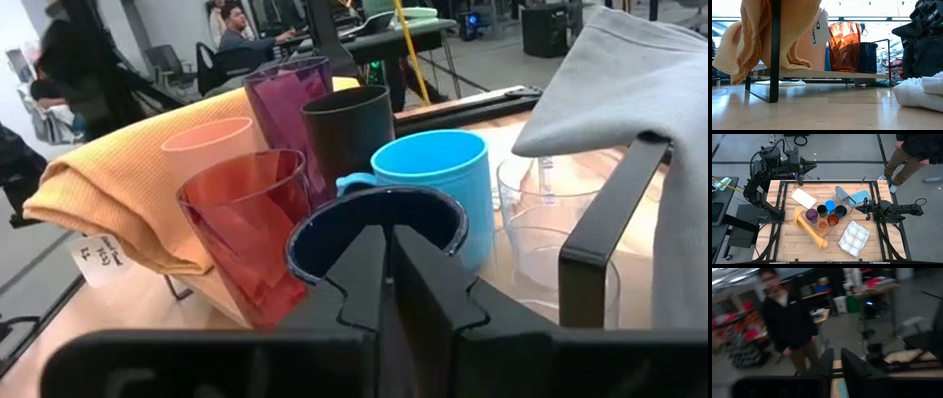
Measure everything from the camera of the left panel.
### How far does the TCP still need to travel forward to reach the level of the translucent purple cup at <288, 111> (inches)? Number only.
11.5

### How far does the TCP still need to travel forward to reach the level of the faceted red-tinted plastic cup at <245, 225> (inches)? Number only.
5.3

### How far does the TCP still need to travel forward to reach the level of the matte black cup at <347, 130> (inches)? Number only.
8.8

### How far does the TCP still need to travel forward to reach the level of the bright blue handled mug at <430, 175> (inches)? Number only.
6.4

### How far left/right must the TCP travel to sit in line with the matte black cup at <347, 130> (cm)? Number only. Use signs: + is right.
-1.4

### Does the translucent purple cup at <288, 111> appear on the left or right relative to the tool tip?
left

